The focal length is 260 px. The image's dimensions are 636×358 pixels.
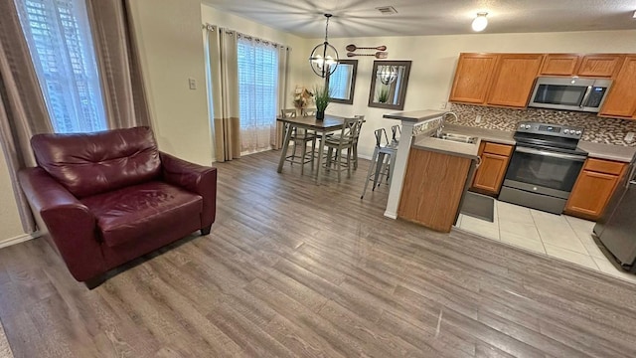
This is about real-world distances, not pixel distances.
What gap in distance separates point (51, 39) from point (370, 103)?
438 cm

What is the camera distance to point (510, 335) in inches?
62.1

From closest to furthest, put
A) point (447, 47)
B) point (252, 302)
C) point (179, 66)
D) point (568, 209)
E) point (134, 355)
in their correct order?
point (134, 355) < point (252, 302) < point (179, 66) < point (568, 209) < point (447, 47)

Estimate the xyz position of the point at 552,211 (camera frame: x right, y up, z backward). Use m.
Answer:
(3.09, -0.43, -3.38)

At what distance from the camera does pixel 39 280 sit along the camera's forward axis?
1.70 m

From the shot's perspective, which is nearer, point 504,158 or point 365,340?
point 365,340

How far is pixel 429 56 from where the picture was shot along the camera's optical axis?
428cm

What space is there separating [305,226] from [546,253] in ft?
7.77

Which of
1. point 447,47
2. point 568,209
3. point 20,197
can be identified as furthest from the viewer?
point 447,47

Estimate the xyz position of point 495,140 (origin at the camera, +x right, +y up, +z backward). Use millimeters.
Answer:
(2448, 528, -3527)

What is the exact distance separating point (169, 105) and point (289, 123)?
5.18 feet

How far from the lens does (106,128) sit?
2.39m

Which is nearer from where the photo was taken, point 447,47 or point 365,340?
point 365,340

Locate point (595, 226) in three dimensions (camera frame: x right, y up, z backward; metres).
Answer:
(3.16, -0.54, -2.91)

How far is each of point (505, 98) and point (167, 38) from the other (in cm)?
427

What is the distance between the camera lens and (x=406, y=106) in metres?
4.70

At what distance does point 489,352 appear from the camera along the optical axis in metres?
1.46

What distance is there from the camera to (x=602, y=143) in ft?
11.2

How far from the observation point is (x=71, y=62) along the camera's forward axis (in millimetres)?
2098

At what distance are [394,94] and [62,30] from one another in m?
4.41

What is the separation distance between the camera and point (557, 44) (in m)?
3.40

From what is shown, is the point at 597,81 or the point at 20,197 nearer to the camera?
the point at 20,197

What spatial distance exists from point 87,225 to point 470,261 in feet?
9.44
